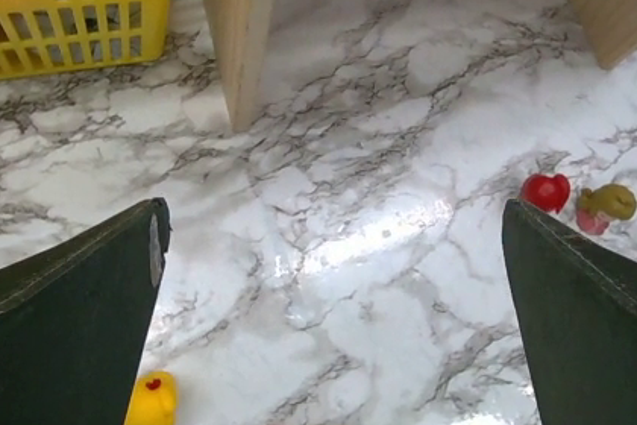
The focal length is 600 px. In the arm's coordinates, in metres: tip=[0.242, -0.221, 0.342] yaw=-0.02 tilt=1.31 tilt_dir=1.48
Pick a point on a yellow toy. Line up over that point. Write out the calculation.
Yellow toy: pixel (150, 416)
Spot straight below the gripper: (240, 347)
Offset right in the image ~ -0.055 m
Offset up in the image ~ -0.047 m
Image right, in the arm's axes = (cos(yaw), sin(yaw)) = (cos(-0.02), sin(-0.02)) = (1.000, -0.020)
Image up, in the arm's axes = (-sin(yaw), cos(yaw)) = (0.020, 1.000)
Move = offset right * image right + offset up * image up = -0.055 * (1.000, -0.020) + (-0.047) * (0.020, 1.000) = (-0.056, -0.046) m
Target = tip + move = (0.242, -0.221) + (-0.056, -0.046) = (0.186, -0.267) m
Length of the move = sqrt((-0.056)**2 + (-0.046)**2) = 0.072 m
Lined up to begin with (within 0.02 m)? 0.072 >= 0.02, so no
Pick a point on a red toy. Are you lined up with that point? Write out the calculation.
Red toy: pixel (548, 192)
Spot straight below the gripper: (240, 347)
Offset right in the image ~ 0.240 m
Offset up in the image ~ 0.122 m
Image right, in the arm's axes = (cos(yaw), sin(yaw)) = (cos(-0.02), sin(-0.02)) = (1.000, -0.020)
Image up, in the arm's axes = (-sin(yaw), cos(yaw)) = (0.020, 1.000)
Move = offset right * image right + offset up * image up = 0.240 * (1.000, -0.020) + 0.122 * (0.020, 1.000) = (0.242, 0.117) m
Target = tip + move = (0.242, -0.221) + (0.242, 0.117) = (0.484, -0.104) m
Length of the move = sqrt(0.242**2 + 0.117**2) = 0.269 m
Lined up (within 0.02 m)? 0.269 >= 0.02, so no
